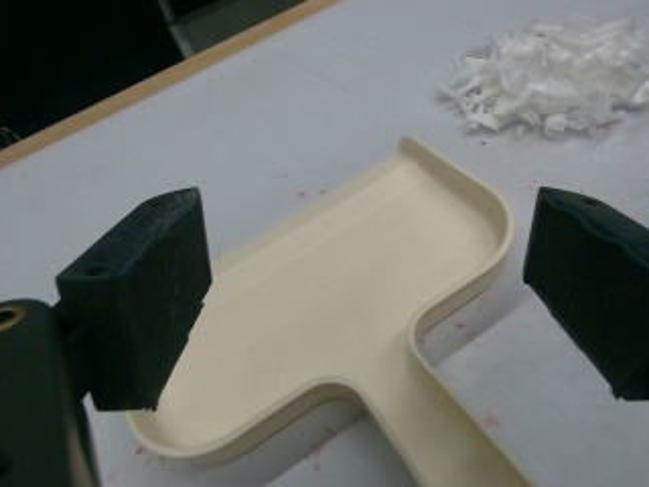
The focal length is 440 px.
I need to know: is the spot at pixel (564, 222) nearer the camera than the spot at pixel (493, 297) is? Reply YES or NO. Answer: YES.
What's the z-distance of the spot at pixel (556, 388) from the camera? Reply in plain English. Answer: The camera is 14.8 cm from the spot at pixel (556, 388).
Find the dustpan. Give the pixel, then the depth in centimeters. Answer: (341, 305), 19.6 cm
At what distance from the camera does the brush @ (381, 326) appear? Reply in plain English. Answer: I don't see the brush anywhere in the frame.
